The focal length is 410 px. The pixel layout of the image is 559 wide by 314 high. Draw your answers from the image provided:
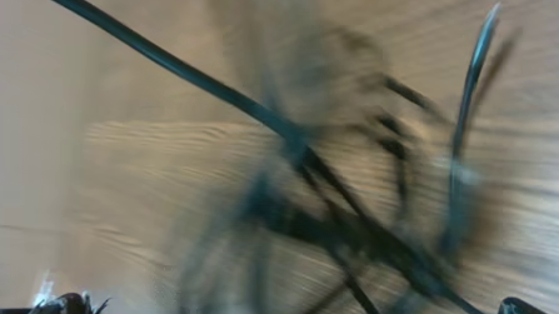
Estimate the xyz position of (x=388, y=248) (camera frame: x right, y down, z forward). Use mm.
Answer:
(72, 60, 264)

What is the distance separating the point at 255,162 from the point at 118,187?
33.8 centimetres

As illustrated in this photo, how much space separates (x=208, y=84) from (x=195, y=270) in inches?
8.54

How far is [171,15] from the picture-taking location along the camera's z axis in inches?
24.57

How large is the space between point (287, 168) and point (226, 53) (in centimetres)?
18.9

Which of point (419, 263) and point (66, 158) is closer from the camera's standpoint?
point (419, 263)

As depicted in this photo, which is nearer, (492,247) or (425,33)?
(492,247)

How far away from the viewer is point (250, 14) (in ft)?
1.496

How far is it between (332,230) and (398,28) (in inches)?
6.22

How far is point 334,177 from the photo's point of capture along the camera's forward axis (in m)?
0.312

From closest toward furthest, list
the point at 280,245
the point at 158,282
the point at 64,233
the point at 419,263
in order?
the point at 419,263 < the point at 280,245 < the point at 158,282 < the point at 64,233

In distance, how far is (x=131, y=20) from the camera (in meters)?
0.761

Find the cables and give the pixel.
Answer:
(328, 195)

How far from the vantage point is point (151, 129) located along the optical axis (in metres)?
0.591

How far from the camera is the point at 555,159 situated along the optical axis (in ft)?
0.663

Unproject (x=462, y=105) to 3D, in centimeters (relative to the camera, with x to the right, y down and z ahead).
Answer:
(11.3, -3.2, 24.7)

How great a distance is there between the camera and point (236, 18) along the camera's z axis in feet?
1.562

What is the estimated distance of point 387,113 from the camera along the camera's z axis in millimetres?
288
